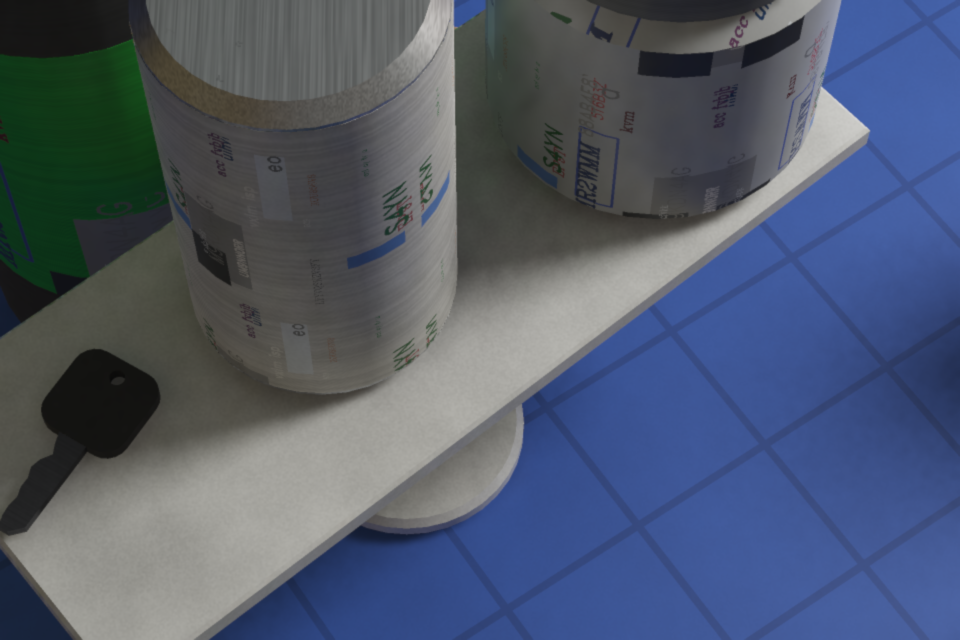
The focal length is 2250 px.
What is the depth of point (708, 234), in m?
0.569
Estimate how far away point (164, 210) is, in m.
0.589
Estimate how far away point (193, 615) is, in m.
0.519
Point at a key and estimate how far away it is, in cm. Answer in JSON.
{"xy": [84, 427], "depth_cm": 53.8}
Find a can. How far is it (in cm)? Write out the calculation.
Pixel: (308, 178)
Edge pixels: (169, 198), (455, 194)
Apparent size = √((455 - 169)² + (198 - 194)²) = 286 px
Real size ≈ 6.4 cm
Depth = focal length × real size / apparent size = 2250 × 6.4 / 286 = 50.3 cm
